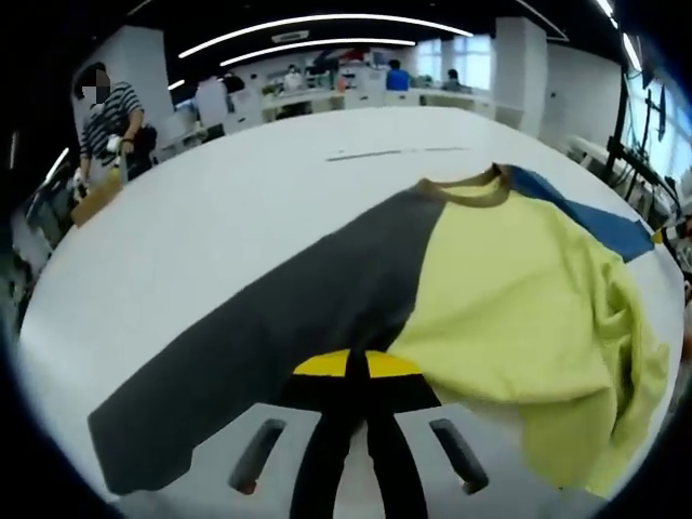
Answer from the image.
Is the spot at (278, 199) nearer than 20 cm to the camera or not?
Nope
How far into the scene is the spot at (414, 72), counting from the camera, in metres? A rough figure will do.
Depth: 4.05 m.
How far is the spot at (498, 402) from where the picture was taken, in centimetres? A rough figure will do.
9 cm or so.
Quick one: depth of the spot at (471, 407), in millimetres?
92 mm.
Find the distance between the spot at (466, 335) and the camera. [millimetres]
I'd estimate 122 mm.
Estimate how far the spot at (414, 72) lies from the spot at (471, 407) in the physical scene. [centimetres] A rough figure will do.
About 605 cm.
